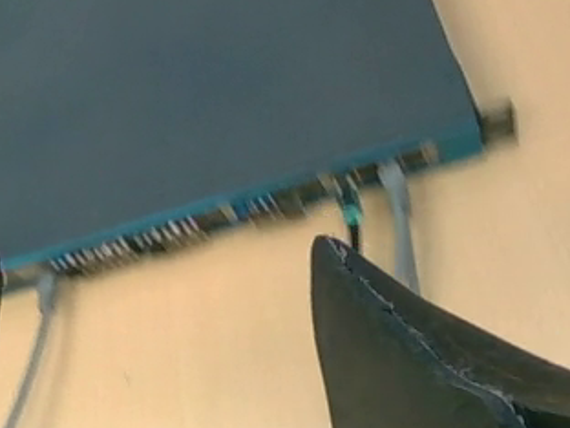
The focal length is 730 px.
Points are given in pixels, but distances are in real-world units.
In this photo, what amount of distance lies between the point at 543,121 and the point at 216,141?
0.666 feet

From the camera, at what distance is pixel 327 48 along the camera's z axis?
0.483 m

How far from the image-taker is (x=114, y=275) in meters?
0.510

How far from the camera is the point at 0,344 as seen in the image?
0.514 meters

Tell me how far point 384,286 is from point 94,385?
0.401 meters

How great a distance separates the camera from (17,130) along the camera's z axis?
544 mm

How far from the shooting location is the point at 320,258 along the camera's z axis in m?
0.144

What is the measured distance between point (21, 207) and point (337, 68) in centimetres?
24.5

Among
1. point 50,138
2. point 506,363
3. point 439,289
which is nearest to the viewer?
point 506,363

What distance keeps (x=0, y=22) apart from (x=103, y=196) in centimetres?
23.8

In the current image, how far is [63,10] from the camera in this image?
58.9 cm

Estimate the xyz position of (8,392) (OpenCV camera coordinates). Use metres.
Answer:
(-0.195, 0.126, 0.495)

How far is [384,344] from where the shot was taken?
10.0 cm

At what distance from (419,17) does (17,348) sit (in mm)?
360

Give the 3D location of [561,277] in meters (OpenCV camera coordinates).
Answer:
(0.149, 0.034, 0.422)

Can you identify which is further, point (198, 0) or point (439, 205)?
point (198, 0)

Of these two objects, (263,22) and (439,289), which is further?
(263,22)

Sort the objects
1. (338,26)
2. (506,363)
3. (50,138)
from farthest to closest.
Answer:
(50,138) → (338,26) → (506,363)

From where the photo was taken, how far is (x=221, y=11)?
52.8cm

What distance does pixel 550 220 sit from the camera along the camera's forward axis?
437 mm

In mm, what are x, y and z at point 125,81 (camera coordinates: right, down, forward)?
(-120, -100, 529)

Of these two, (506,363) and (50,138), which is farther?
(50,138)

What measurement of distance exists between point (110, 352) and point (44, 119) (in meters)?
0.188
